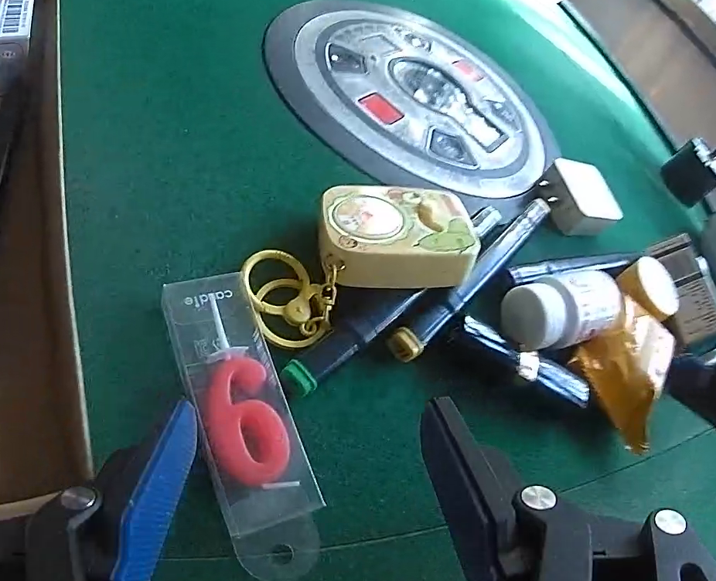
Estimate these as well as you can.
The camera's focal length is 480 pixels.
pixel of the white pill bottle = [559, 310]
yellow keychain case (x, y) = [397, 236]
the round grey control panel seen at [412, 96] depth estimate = 28.7 cm
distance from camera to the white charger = 27.2 cm
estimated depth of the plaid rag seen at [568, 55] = no plaid rag in view
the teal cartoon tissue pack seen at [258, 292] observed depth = teal cartoon tissue pack not found
